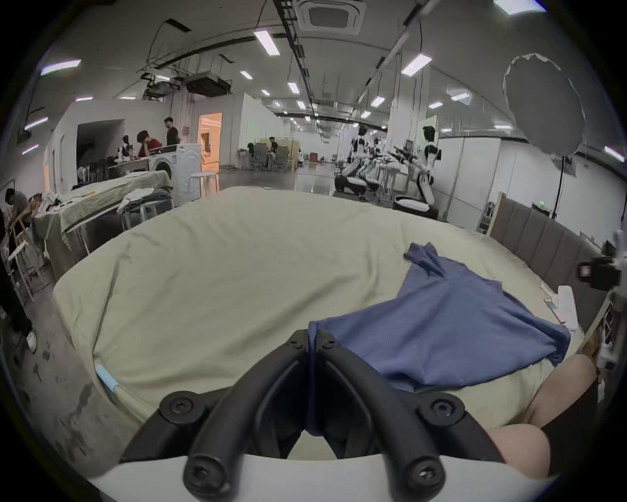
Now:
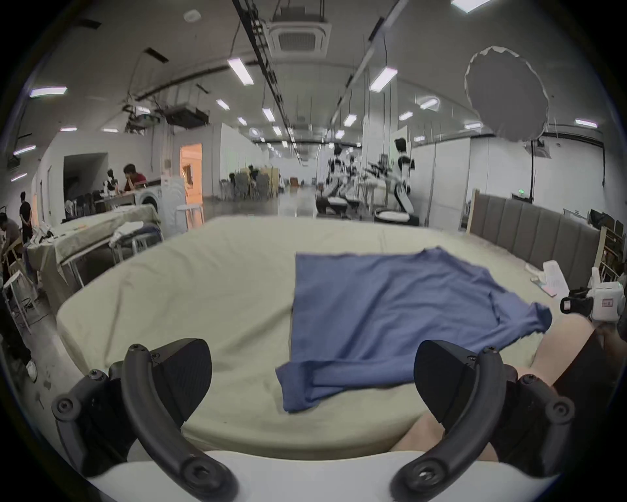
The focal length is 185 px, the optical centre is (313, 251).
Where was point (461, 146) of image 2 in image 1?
[489, 146]
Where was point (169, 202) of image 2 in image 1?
[184, 169]
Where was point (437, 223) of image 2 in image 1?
[456, 219]
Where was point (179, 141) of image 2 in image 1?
[199, 109]
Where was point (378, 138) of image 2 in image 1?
[405, 123]
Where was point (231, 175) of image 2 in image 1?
[250, 145]
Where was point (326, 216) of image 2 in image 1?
[343, 195]
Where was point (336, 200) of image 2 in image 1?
[355, 180]
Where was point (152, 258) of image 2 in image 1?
[156, 229]
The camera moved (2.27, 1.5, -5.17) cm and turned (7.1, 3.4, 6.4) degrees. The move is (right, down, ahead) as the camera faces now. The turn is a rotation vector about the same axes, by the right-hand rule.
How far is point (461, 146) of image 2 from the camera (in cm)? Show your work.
Match in image 1: (489, 146)
Lens distortion: too large to triangulate
Depth by eye ≈ 211.2 cm
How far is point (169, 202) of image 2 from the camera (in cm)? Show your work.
Match in image 1: (184, 169)
Lens distortion: too large to triangulate
Depth by eye ≈ 196.0 cm
